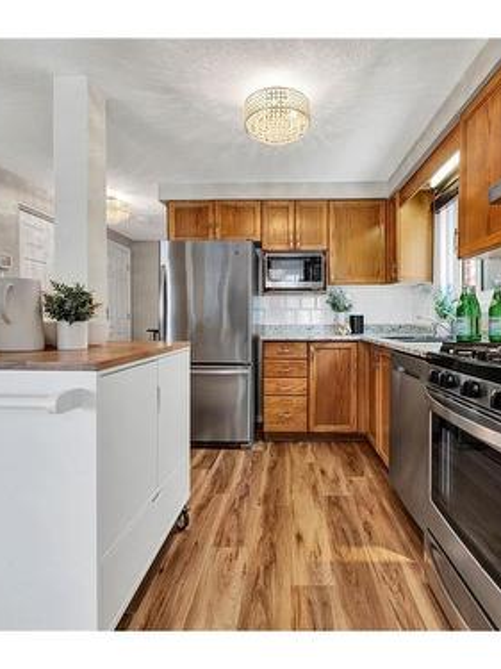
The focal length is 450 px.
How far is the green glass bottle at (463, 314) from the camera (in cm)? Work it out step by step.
Opposite edges: (464, 288), (464, 342)
Physical span ≈ 30.9 cm
Span in the image = 342 − 288 = 54 px
Depth = focal length × physical span ÷ span in the image = 450 × 30.9 ÷ 54 = 257.5 cm
